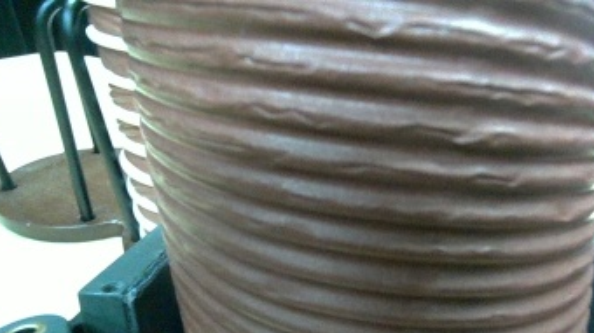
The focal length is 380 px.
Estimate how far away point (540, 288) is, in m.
0.051
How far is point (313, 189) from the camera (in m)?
0.044
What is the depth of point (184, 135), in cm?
4.8
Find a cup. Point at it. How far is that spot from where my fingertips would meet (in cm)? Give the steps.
Where the fingertips would meet: pixel (373, 231), depth ≈ 11.2 cm
Cup: pixel (376, 218), depth ≈ 4.4 cm
Forward = object depth - fingertip depth = 4.4 - 11.2 = -6.8 cm
Right of the fingertips ≈ -0.5 cm
Down from the fingertips ≈ -0.5 cm
Straight-line distance = √(forward² + right² + down²) = √((-6.8)² + (-0.5)² + (-0.5)²) = 6.8 cm
